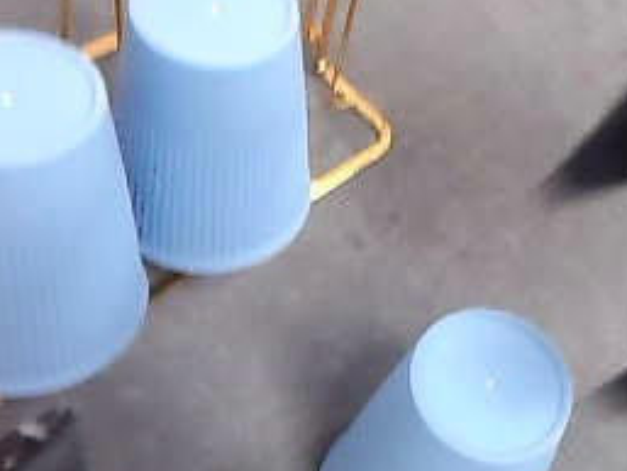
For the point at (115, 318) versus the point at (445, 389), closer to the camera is the point at (445, 389).
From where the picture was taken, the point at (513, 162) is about 57 cm away.
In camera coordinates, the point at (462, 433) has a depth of 35 cm.
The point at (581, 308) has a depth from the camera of 52 cm.
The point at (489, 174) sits 56 cm from the camera.
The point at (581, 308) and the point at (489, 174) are 9 cm apart.
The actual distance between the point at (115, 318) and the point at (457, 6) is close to 31 cm.
